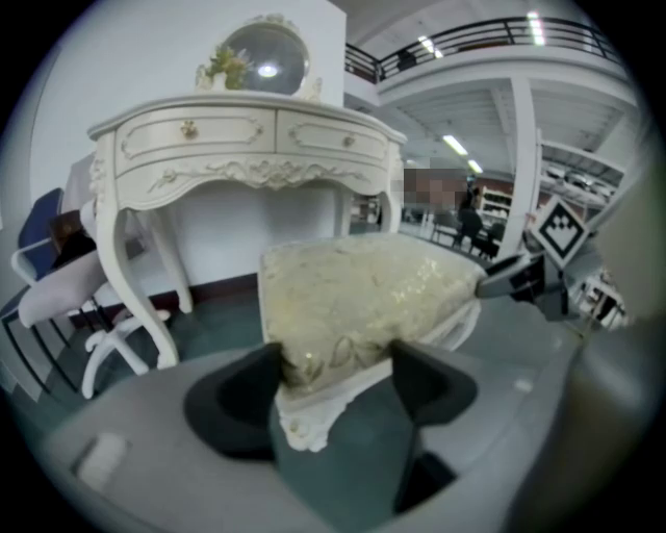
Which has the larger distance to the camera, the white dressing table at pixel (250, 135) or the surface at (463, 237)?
The surface at (463, 237).
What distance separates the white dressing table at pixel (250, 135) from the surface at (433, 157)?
About 657.7 cm.
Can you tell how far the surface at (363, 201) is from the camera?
About 408.6 cm.
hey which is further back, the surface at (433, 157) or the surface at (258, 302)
The surface at (433, 157).
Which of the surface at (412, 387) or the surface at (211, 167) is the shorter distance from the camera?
The surface at (412, 387).
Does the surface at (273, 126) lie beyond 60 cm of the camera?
No.
